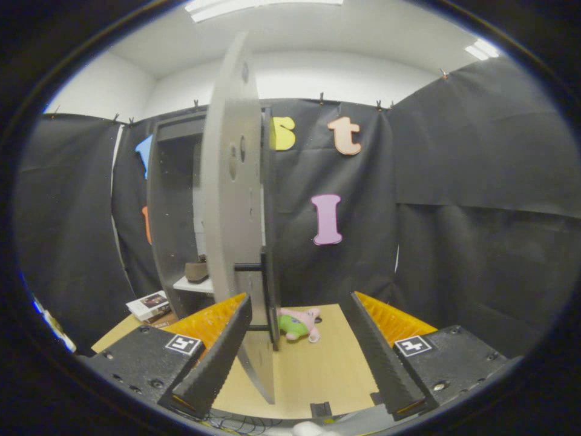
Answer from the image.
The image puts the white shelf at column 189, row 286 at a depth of 0.574 m.
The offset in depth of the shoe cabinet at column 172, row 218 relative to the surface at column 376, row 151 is -0.500 m.
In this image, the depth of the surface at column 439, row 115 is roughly 0.656 m.
